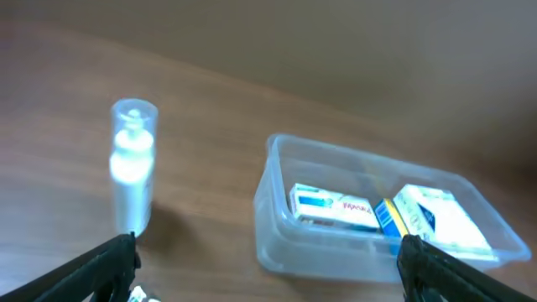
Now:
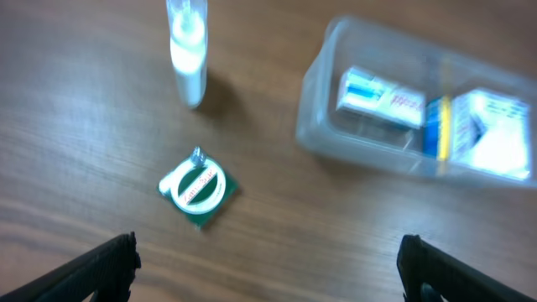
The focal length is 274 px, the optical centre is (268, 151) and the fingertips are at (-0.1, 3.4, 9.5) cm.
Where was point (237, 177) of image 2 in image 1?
out of view
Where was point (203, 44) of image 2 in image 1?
[150, 153]
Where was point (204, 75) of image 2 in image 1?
[149, 194]
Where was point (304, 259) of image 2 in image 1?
out of view
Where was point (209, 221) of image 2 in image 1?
out of view
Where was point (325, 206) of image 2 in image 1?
out of view
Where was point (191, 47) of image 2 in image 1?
[137, 154]
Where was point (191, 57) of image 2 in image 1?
[136, 166]
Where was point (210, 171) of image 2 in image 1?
out of view
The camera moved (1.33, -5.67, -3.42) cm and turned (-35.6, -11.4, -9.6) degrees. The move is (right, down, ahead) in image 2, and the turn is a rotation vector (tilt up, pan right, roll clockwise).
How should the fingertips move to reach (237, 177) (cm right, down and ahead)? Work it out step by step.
Match in image 1: out of view, so can't triangulate
Depth by eye ≈ 31.6 cm
Right of the camera = (x - centre x) * depth / focal length = (237 - 268) * 31.6 / 274 = -3.6 cm
Down from the camera = (y - centre y) * depth / focal length = (177 - 151) * 31.6 / 274 = 3.0 cm
From the fingertips = (right, down, depth) - fingertips = (-3.6, 3.0, 31.6) - (-0.1, 3.4, 9.5) = (-3.5, -0.4, 22.1) cm
Would closing now pinch that exact spot? no
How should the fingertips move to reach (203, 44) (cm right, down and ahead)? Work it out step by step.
Match in image 1: (150, 153)
Lens distortion: small
With the camera's turn undone = (150, 153) rotated by (35.6, 11.4, 9.6) degrees = (210, -55)
Parallax in y = -55 - 44 = -99 px
Pixels from centre = -55 - 151 = -206 px
Depth = (focal length * move down - pixels from centre * move ahead) / parallax = (274 * (-5.67) - (-206) * (-3.42)) / (-99) = (-1553.58 - 704.52) / (-99) = -2258.1 / (-99) = 22.8 cm
Right of the camera = (x - centre x) * depth / focal length = (203 - 268) * 22.8 / 274 = -5.4 cm
Down from the camera = (y - centre y) * depth / focal length = (44 - 151) * 22.8 / 274 = -8.9 cm
From the fingertips = (right, down, depth) - fingertips = (-5.4, -8.9, 22.8) - (-0.1, 3.4, 9.5) = (-5.3, -12.3, 13.3) cm
Would closing now pinch that exact spot? no
